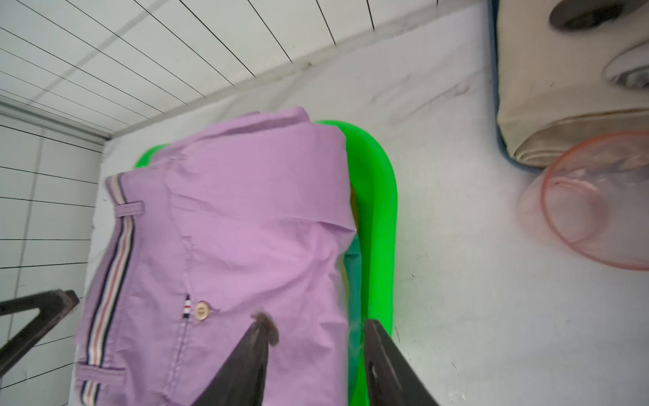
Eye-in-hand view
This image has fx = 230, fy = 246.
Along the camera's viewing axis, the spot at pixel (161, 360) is 19.1 centimetres out.
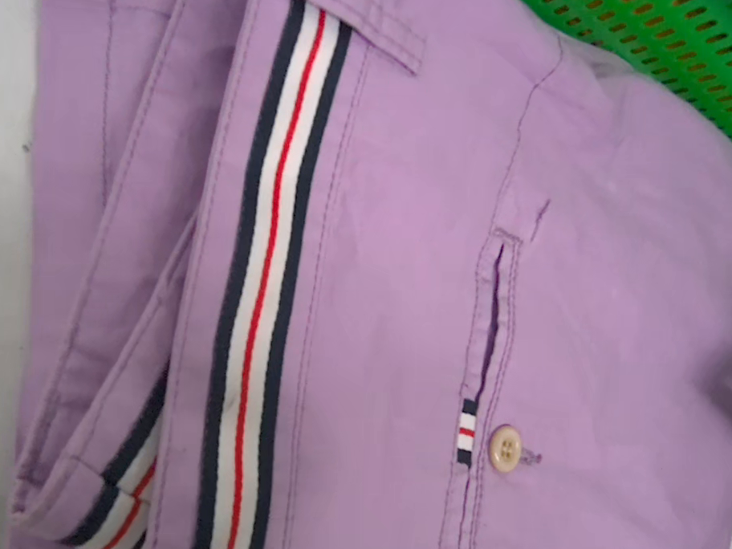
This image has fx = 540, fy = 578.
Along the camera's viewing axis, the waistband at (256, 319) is 13.8 centimetres out.
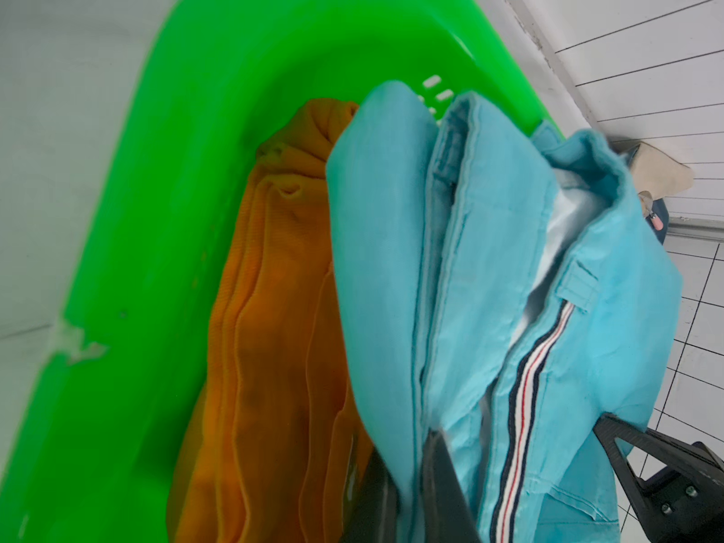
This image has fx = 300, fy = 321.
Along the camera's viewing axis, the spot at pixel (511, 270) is 9.3 centimetres out.
